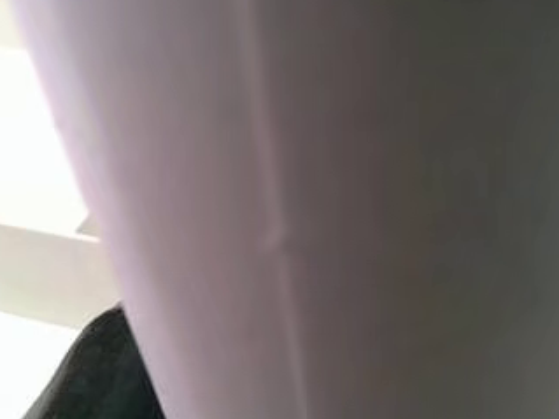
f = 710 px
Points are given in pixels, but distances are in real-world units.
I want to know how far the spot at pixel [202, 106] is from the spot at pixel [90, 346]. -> My estimate is 34 millimetres.
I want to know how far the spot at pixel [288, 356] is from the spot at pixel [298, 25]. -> My estimate is 26 millimetres.
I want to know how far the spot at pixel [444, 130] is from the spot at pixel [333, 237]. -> My estimate is 11 millimetres.
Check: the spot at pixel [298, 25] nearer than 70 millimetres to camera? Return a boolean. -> True
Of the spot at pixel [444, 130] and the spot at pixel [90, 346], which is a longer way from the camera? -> Looks like the spot at pixel [90, 346].
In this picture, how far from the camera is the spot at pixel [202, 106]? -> Maybe 47 millimetres.
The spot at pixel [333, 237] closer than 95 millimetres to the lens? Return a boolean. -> True
